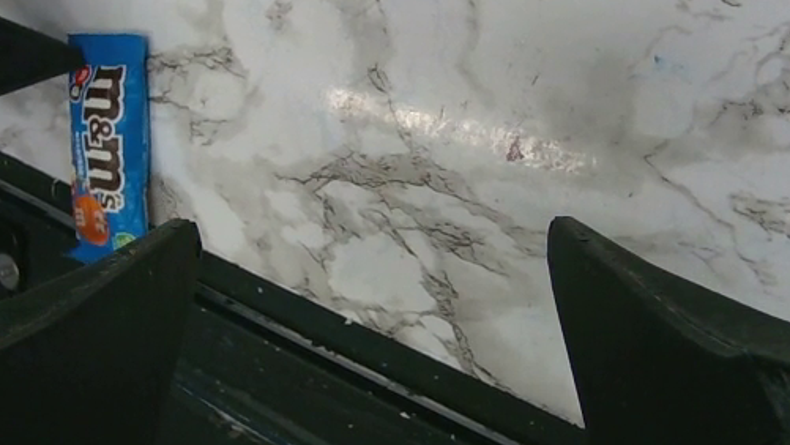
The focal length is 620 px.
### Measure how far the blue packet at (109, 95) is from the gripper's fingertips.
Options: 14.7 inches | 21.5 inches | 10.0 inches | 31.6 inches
10.0 inches

